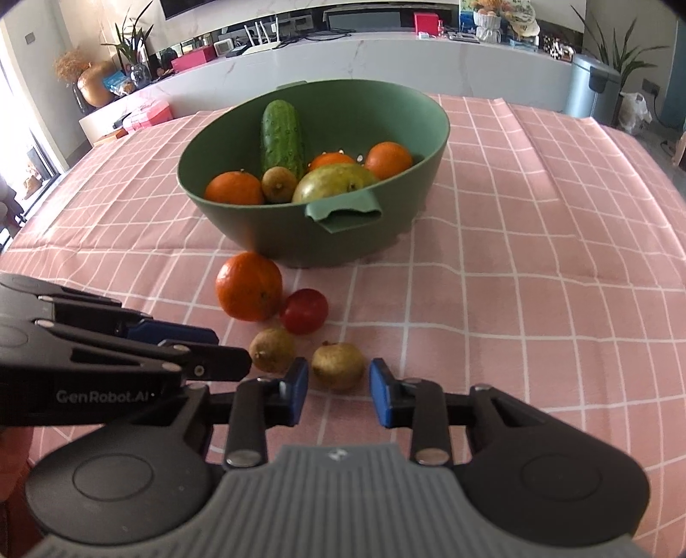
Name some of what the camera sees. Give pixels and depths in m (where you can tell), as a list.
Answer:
- red fruit [305,310]: 0.182 m
- grey bin [594,92]
- green colander bowl [240,215]: 0.155 m
- white counter [386,60]: 1.233 m

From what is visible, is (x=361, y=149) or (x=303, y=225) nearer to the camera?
(x=303, y=225)

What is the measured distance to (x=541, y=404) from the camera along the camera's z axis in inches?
5.76

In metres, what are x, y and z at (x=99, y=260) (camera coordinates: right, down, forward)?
(-0.259, -0.032, 0.275)

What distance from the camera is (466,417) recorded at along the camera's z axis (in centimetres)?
8.1

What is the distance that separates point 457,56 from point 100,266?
5.223ft

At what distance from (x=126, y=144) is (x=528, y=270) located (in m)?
0.686

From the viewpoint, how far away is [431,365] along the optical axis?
0.557ft

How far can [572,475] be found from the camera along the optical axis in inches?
1.66

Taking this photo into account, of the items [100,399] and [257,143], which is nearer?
[100,399]

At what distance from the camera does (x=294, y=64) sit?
1.308m

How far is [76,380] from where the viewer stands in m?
0.066

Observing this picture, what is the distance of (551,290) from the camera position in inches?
7.37

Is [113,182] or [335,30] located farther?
[335,30]

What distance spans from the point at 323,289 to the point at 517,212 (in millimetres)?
174

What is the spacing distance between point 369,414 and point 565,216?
0.765ft

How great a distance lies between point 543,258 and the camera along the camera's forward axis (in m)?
0.204

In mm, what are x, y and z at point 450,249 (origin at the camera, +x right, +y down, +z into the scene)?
(80, -29, 219)
